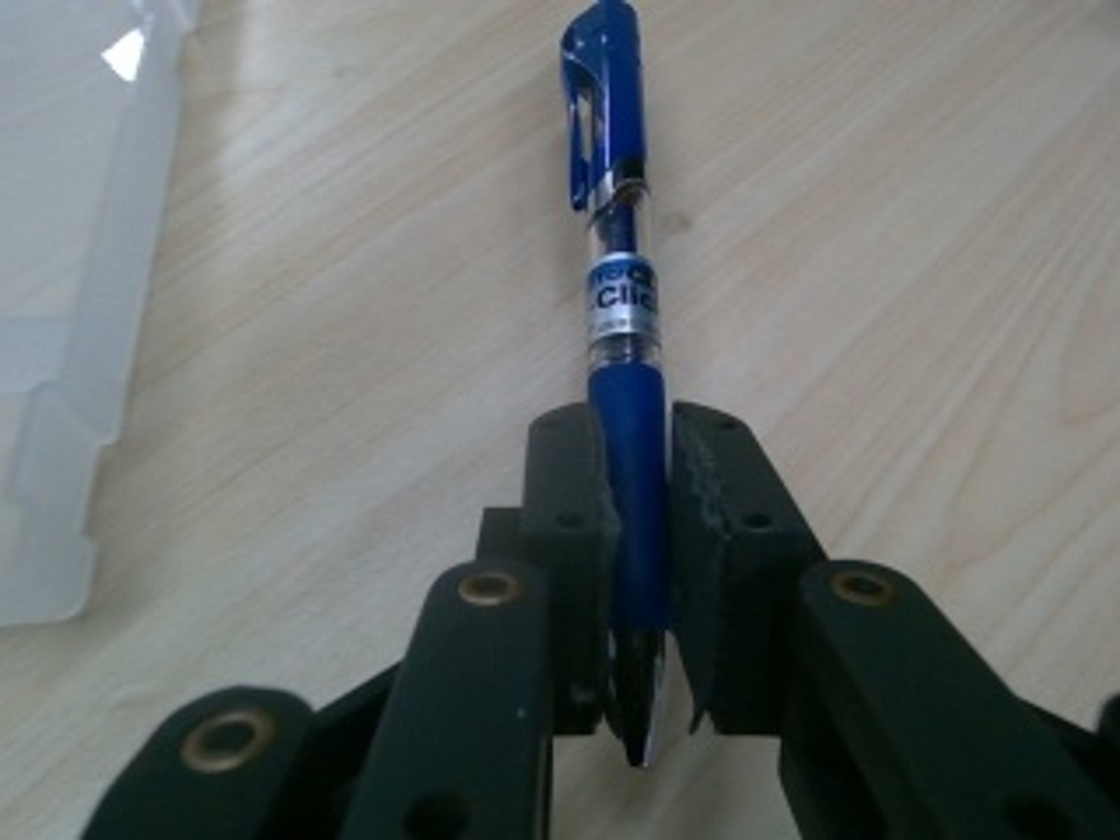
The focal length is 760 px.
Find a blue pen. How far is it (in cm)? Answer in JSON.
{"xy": [600, 43], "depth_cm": 14.7}
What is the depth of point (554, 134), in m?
0.167
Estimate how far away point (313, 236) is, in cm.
15.0
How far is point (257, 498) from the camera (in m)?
0.125
